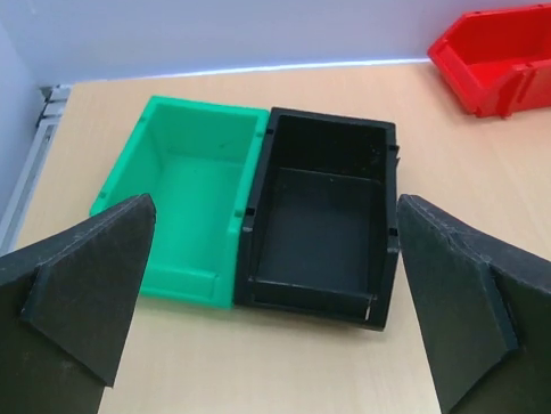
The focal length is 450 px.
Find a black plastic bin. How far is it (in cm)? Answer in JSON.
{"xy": [318, 244], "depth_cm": 41.5}
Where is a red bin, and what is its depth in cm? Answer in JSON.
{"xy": [495, 50], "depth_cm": 59.8}
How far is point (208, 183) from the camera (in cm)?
46.3
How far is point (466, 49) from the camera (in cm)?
58.4
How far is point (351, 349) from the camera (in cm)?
35.7
